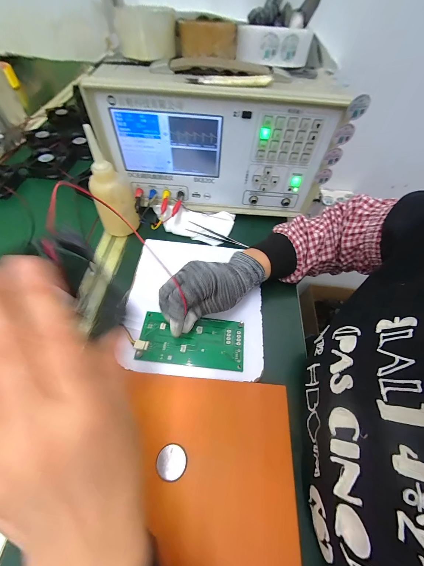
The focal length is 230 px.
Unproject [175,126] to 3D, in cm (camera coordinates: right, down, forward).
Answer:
(-5.2, -22.5, 32.8)

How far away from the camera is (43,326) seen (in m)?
0.111

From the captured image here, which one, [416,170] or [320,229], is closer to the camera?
[320,229]

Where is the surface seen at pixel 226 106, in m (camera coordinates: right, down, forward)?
(0.020, -0.231, 0.299)

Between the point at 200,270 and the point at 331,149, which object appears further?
the point at 331,149

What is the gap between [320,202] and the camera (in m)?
0.589

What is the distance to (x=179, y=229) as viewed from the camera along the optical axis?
0.413 m

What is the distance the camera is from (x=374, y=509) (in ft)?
0.514

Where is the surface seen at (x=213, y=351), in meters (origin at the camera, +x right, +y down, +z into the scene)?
(0.002, 0.087, 0.291)

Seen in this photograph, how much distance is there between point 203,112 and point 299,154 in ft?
0.496

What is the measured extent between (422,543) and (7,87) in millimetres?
961

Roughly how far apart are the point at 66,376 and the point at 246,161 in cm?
36.5

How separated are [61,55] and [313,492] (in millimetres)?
743

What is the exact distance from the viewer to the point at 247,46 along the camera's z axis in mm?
314

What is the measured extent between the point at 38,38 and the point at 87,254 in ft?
1.322

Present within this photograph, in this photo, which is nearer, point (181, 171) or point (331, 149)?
point (331, 149)

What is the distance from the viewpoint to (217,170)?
0.378 meters

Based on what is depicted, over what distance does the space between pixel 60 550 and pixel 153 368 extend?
0.172 m

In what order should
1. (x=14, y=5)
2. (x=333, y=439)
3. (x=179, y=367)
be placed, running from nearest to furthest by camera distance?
(x=333, y=439) → (x=179, y=367) → (x=14, y=5)

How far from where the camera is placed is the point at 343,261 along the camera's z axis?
1.113ft

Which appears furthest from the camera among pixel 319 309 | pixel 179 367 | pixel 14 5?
pixel 319 309

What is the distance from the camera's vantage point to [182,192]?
0.413m

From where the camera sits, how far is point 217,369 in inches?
11.12
